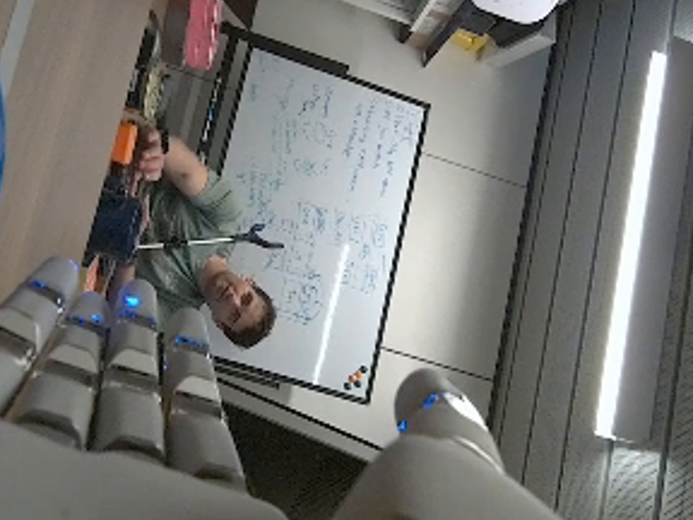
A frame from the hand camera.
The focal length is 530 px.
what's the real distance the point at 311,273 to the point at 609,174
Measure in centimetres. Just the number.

117

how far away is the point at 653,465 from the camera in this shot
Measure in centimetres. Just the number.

172

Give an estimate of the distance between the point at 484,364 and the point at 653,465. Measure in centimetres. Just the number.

80

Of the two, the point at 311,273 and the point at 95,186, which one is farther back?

point at 311,273

